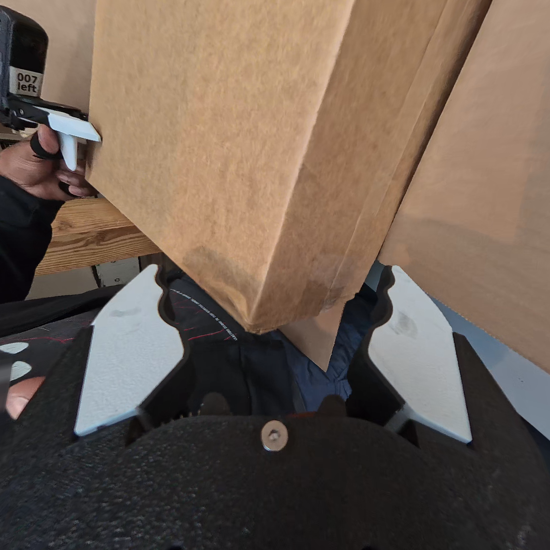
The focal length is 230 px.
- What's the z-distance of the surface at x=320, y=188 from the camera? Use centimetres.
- Around 9.8 centimetres.
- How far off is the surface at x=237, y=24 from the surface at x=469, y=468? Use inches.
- Around 6.8 inches.
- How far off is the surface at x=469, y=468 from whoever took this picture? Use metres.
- Around 0.049 metres.
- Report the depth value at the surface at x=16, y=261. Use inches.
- Around 13.5 inches.
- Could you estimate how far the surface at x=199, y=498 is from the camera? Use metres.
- Around 0.041 metres.
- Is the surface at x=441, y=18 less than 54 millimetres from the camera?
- No.
